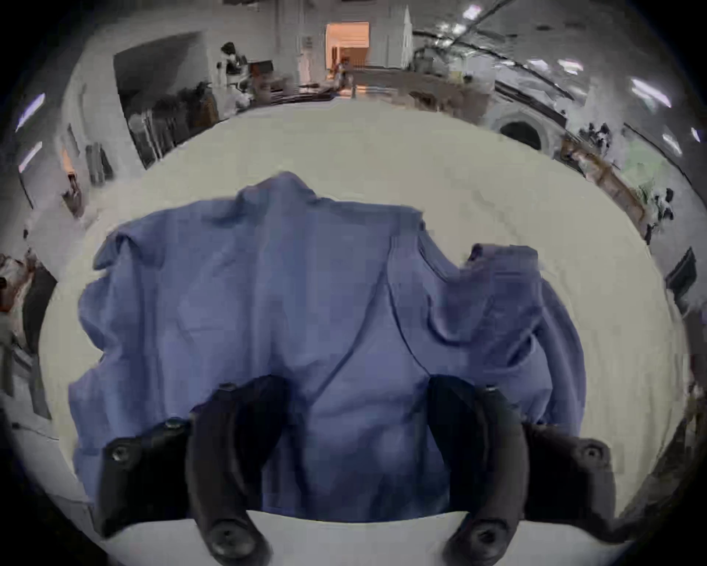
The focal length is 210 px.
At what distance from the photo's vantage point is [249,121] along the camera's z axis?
38.7 cm

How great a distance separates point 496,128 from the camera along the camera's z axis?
34.36 inches

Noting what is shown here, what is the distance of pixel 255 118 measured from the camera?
40.5 cm

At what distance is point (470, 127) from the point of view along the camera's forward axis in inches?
20.31
